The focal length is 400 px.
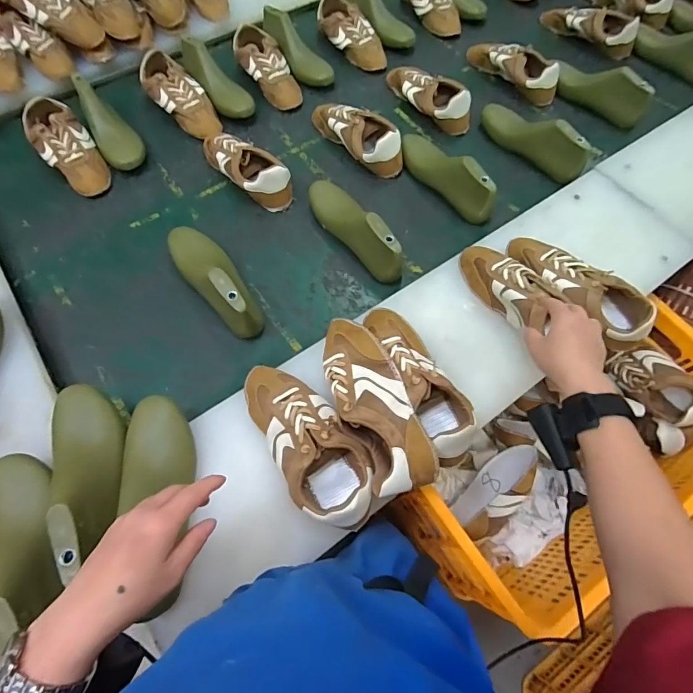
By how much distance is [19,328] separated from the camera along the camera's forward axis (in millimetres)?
601

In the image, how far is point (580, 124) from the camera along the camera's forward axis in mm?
922

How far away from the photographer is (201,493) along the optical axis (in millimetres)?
341

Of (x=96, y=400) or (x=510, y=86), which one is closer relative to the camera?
(x=96, y=400)

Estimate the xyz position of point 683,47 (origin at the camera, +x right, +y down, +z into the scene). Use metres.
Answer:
(0.804, -0.714, 0.944)

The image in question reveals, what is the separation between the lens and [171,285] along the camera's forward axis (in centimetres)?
69.6

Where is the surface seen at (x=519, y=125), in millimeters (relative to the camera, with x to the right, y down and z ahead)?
(354, -453, 809)

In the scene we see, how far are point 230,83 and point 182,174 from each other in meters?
0.243

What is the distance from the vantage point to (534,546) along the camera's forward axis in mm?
801

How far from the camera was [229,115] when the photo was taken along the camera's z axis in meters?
0.878

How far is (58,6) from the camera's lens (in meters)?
0.837

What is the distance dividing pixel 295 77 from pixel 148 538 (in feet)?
3.269

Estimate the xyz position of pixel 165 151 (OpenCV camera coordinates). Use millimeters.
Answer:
(-385, -413, 839)

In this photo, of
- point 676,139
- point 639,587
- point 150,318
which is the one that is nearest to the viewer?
point 639,587

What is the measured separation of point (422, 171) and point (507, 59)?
387 millimetres

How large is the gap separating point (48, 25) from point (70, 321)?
676mm

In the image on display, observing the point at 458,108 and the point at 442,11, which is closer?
the point at 458,108

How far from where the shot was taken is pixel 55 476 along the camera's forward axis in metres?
0.463

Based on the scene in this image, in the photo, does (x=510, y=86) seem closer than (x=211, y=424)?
No

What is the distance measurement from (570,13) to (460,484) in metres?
1.213

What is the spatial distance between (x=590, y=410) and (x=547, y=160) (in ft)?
2.140

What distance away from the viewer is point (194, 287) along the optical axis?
0.689 m

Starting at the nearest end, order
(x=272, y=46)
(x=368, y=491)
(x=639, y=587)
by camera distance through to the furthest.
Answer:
(x=639, y=587)
(x=368, y=491)
(x=272, y=46)
